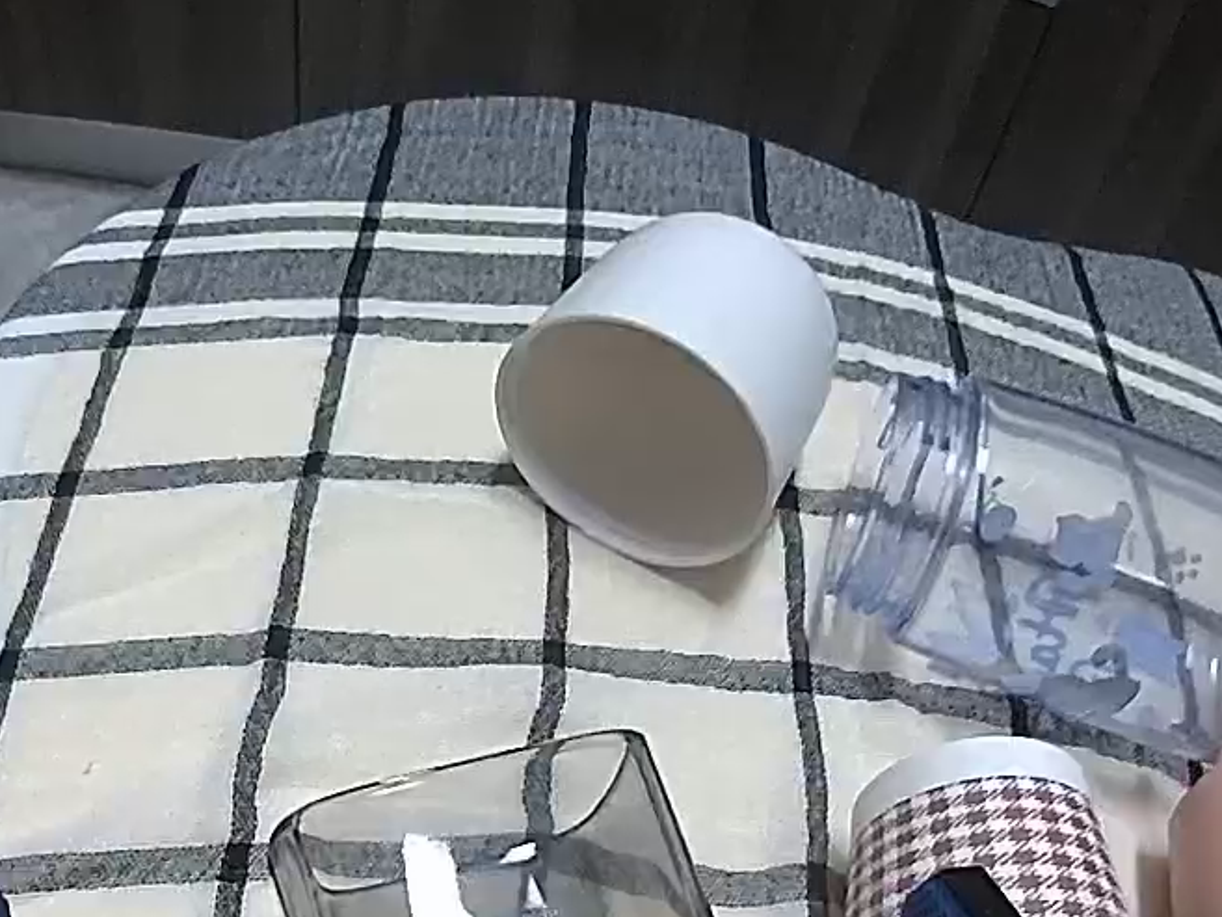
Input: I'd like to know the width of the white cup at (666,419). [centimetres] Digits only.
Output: 8.3
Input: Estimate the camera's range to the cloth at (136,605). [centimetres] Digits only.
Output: 25.3
